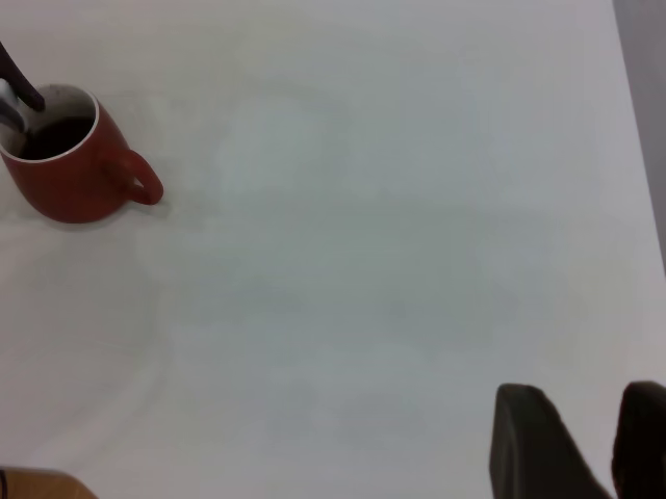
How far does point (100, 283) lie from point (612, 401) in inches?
16.33

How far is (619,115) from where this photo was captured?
2.040 feet

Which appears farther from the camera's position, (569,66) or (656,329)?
(569,66)

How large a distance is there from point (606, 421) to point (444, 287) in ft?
0.509

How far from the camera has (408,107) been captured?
622mm

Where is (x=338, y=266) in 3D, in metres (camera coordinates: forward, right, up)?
(0.535, 0.010, -0.010)

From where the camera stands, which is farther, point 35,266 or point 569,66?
point 569,66

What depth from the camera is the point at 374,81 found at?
0.638 meters

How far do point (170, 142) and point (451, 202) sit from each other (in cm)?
26.6

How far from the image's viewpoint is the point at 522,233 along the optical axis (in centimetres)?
55.4

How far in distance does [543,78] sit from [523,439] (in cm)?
61.1

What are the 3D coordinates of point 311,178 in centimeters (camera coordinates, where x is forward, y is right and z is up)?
(57.9, -1.4, 7.0)

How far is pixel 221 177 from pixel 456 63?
27.1 centimetres

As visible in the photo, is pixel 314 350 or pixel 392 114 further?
pixel 392 114

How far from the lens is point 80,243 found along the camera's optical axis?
0.545 m

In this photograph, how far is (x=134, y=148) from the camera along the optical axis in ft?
1.945

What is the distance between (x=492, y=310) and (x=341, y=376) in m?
0.136

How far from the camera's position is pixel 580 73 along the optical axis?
0.648 m

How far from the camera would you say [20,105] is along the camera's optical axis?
52.6cm

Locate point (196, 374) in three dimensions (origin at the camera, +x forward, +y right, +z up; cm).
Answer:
(48.9, -10.1, -9.3)

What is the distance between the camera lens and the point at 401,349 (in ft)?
1.641
